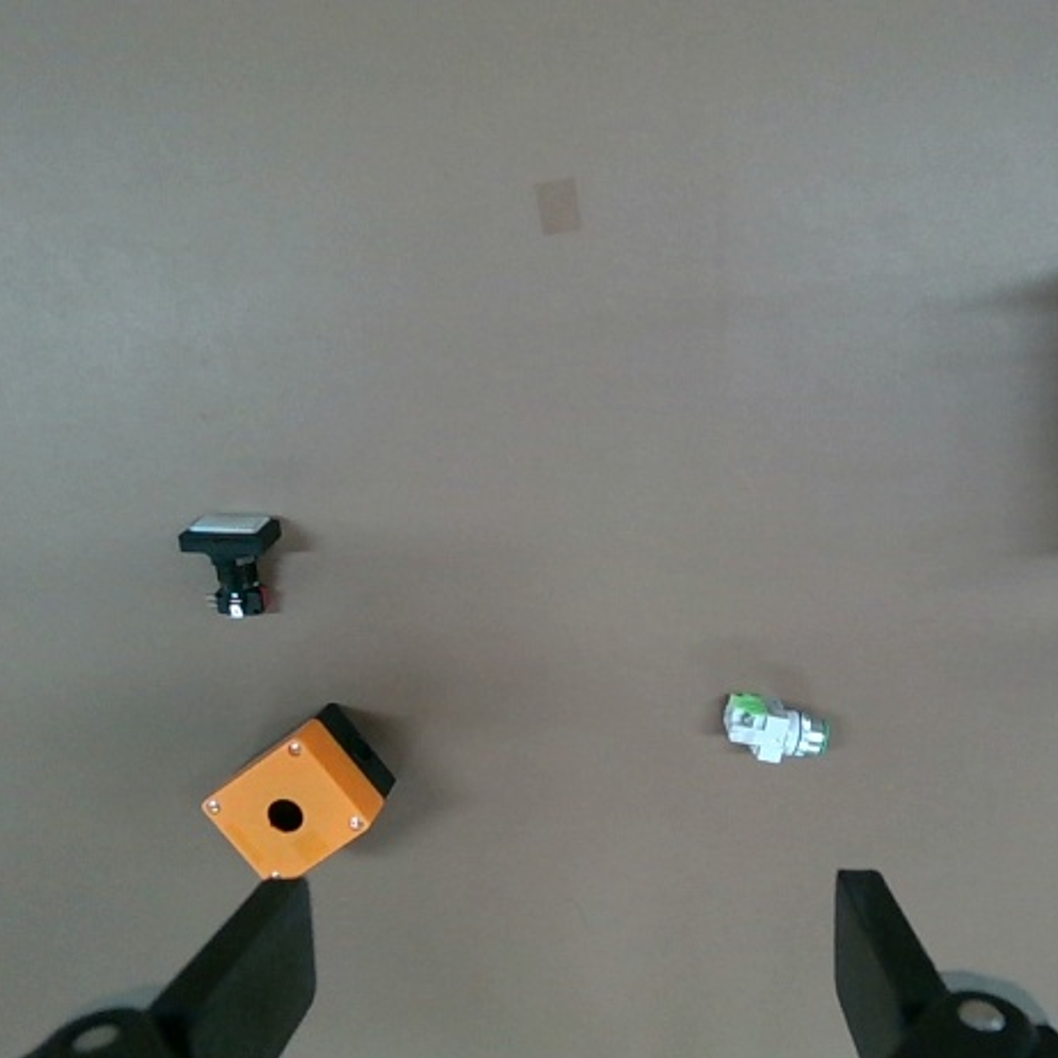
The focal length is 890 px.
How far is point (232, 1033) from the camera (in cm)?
12.0
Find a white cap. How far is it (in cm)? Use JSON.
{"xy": [230, 559], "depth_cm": 53.6}
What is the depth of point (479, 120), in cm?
51.1
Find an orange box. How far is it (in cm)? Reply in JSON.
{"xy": [303, 791], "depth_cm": 52.9}
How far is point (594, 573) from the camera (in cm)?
56.6
